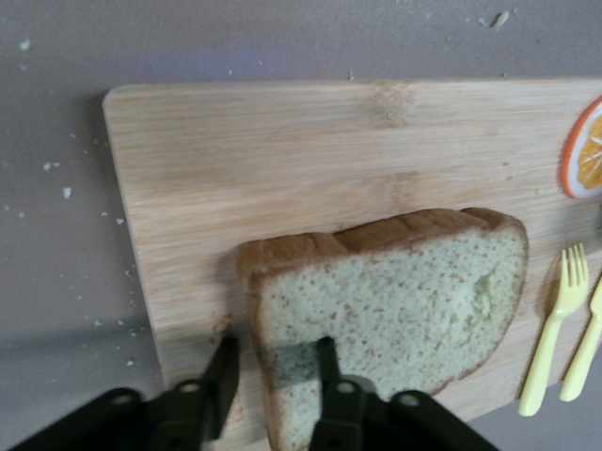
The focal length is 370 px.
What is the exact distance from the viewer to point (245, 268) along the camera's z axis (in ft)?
0.431

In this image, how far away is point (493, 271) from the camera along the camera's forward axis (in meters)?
0.175

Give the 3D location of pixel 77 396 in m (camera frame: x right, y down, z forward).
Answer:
(-0.099, 0.074, 0.158)

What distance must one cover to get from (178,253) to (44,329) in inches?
2.52

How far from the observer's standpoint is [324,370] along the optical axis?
0.132 meters

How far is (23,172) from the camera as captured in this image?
0.117 m

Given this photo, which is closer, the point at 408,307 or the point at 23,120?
the point at 23,120

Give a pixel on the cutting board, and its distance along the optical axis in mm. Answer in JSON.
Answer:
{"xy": [282, 149], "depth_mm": 131}

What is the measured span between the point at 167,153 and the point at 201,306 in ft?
0.204

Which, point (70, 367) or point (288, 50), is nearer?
point (288, 50)

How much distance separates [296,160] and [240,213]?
0.029m

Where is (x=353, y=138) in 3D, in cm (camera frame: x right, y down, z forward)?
(1.9, -3.4, 13.9)

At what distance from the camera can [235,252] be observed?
141mm

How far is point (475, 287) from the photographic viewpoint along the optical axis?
175mm

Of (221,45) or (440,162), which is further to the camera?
(440,162)

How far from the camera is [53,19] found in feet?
0.343

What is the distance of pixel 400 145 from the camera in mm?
148

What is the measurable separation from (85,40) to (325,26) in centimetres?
8.0
